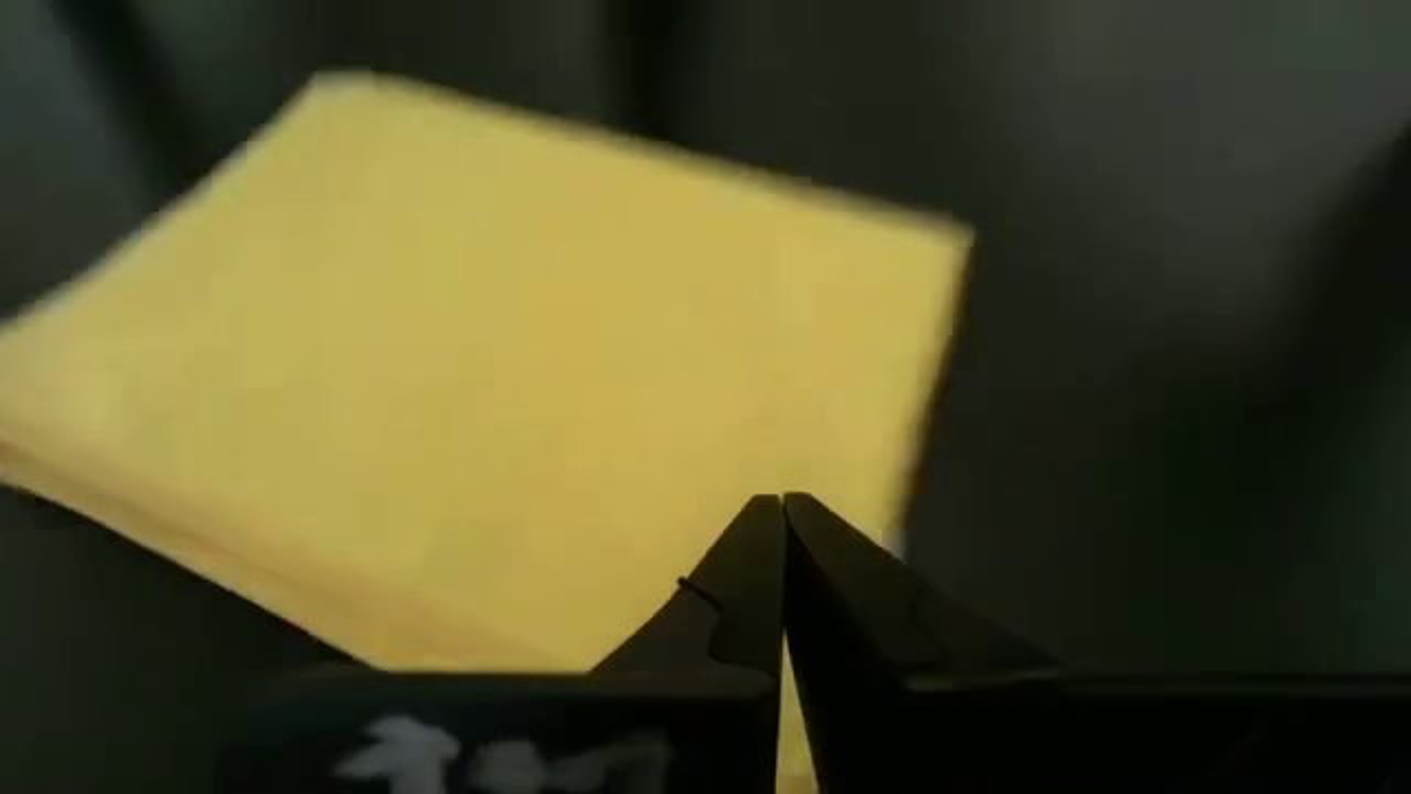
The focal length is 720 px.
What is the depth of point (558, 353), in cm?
17.2
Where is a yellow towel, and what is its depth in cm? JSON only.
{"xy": [428, 384], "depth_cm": 16.5}
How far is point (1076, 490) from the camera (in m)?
0.158
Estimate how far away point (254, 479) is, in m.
0.151
